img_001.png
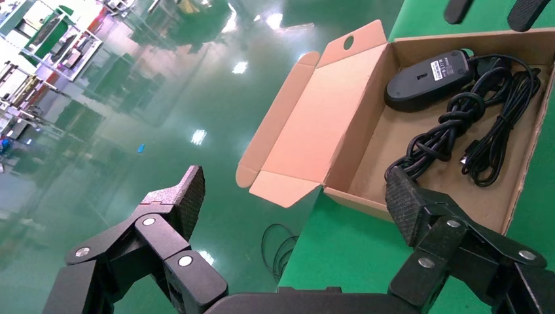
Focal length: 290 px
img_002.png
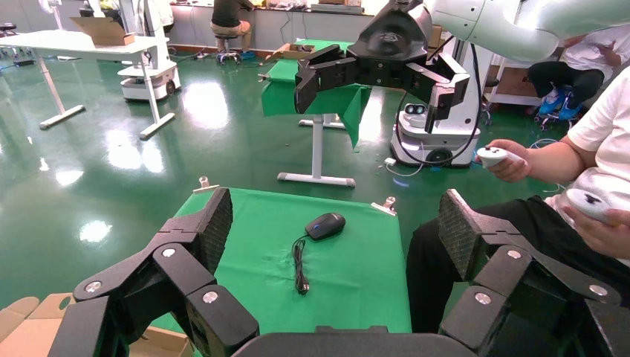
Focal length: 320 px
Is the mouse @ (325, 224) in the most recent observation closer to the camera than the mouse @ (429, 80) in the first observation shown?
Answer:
No
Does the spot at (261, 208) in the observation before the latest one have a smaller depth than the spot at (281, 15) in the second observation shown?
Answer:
Yes
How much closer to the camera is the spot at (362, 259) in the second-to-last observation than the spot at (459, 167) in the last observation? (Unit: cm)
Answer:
247 centimetres
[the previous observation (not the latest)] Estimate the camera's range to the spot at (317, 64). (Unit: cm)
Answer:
56 centimetres
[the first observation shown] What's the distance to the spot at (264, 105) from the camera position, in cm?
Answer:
191 centimetres
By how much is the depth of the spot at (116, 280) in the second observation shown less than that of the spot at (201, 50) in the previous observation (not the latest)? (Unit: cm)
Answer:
269 centimetres
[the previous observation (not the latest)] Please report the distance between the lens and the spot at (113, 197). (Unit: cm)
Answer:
239 centimetres
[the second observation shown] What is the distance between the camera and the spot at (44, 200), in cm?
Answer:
212 centimetres
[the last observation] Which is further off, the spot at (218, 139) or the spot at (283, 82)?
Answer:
The spot at (218, 139)
